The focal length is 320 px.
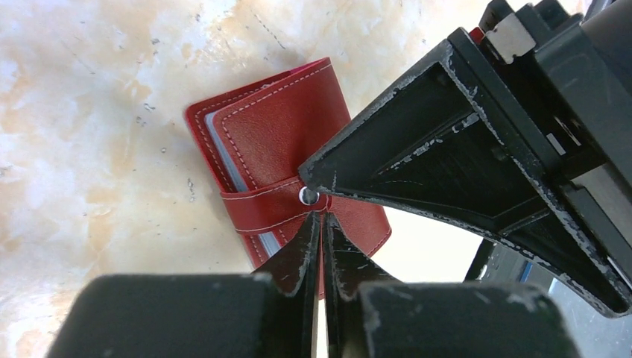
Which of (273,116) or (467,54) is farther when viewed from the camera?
(273,116)

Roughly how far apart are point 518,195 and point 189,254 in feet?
0.467

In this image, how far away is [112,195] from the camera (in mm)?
136

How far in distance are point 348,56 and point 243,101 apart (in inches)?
3.20

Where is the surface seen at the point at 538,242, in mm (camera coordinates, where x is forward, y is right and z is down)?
(107, 73, 21)

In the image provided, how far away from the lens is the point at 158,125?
0.466ft

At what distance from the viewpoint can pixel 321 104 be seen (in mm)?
156

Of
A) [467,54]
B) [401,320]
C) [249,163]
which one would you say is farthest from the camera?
[249,163]

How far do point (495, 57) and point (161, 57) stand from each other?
0.130m

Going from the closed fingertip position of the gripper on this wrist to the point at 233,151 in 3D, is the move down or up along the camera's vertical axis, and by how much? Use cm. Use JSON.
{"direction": "up", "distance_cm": 3.1}

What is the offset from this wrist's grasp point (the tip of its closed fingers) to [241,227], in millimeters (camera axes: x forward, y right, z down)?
(3, -38, 3)

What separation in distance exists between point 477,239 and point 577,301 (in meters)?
0.222

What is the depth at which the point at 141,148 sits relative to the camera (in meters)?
0.140

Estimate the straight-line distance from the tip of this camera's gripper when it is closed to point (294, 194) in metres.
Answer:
0.017

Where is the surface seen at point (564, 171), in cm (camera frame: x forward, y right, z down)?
(8.8, 6.8, -0.2)

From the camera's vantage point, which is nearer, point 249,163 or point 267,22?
point 249,163

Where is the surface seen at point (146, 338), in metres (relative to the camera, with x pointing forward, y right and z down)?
(0.030, -0.016, 0.015)

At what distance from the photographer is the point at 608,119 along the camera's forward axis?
7.4 centimetres

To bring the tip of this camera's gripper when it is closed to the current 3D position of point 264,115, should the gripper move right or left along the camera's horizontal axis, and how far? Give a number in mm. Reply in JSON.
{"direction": "left", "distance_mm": 25}

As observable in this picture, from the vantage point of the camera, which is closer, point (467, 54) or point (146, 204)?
point (467, 54)

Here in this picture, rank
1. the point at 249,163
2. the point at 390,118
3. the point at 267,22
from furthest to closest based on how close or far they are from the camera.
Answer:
1. the point at 267,22
2. the point at 249,163
3. the point at 390,118

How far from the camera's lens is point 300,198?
0.153 meters

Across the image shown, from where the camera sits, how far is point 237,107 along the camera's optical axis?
135 millimetres

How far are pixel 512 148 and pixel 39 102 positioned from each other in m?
0.166

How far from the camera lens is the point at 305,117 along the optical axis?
0.152m

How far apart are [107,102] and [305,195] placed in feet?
0.302

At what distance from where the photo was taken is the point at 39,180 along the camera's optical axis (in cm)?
12.4
